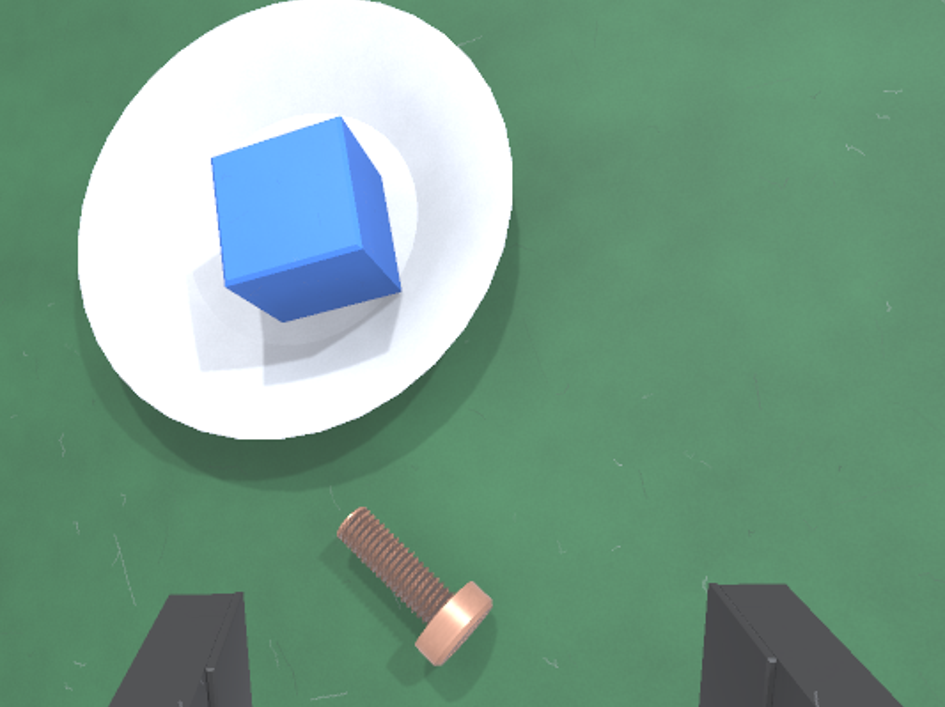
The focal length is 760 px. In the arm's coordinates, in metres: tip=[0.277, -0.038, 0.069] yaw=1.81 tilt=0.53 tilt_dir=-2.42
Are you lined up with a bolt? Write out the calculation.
Bolt: at (417, 587)
Going straight down, the gripper lands at: (541, 596)
Error right in the picture ≈ -0.031 m
Error up in the picture ≈ 0.003 m
Picture right, in the arm's axes = (cos(yaw), sin(yaw)) = (cos(1.81), sin(1.81)) = (-0.237, 0.972)
Picture up, in the arm's axes = (-sin(yaw), cos(yaw)) = (-0.972, -0.237)
Move = error right × picture right + error up × picture up = -0.031 × (-0.237, 0.972) + 0.003 × (-0.972, -0.237) = (0.004, -0.031) m
Goal = tip + move = (0.277, -0.038) + (0.004, -0.031) = (0.281, -0.069) m
Length of the move = √(0.004² + (-0.031)²) = 0.031 m
Lined up (within 0.02 m)? 0.031 ≥ 0.02, so no
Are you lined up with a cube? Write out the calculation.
Cube: at (304, 222)
Going straight down, the gripper lands at: (541, 596)
Error right in the picture ≈ -0.051 m
Error up in the picture ≈ 0.099 m
Picture right, in the arm's axes = (cos(yaw), sin(yaw)) = (cos(1.81), sin(1.81)) = (-0.237, 0.972)
Picture up, in the arm's axes = (-sin(yaw), cos(yaw)) = (-0.972, -0.237)
Move = error right × picture right + error up × picture up = -0.051 × (-0.237, 0.972) + 0.099 × (-0.972, -0.237) = (-0.084, -0.073) m
Goal = tip + move = (0.277, -0.038) + (-0.084, -0.073) = (0.193, -0.111) m
Length of the move = √((-0.084)² + (-0.073)²) = 0.111 m
Lined up (within 0.02 m)? 0.111 ≥ 0.02, so no
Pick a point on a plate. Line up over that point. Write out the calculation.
Plate: at (172, 222)
Going straight down, the gripper lands at: (541, 596)
Error right in the picture ≈ -0.118 m
Error up in the picture ≈ 0.124 m
Picture right, in the arm's axes = (cos(yaw), sin(yaw)) = (cos(1.81), sin(1.81)) = (-0.237, 0.972)
Picture up, in the arm's axes = (-sin(yaw), cos(yaw)) = (-0.972, -0.237)
Move = error right × picture right + error up × picture up = -0.118 × (-0.237, 0.972) + 0.124 × (-0.972, -0.237) = (-0.093, -0.144) m
Goal = tip + move = (0.277, -0.038) + (-0.093, -0.144) = (0.184, -0.182) m
Length of the move = √((-0.093)² + (-0.144)²) = 0.171 m
Lined up before the move (within 0.02 m)? 0.171 ≥ 0.02, so no
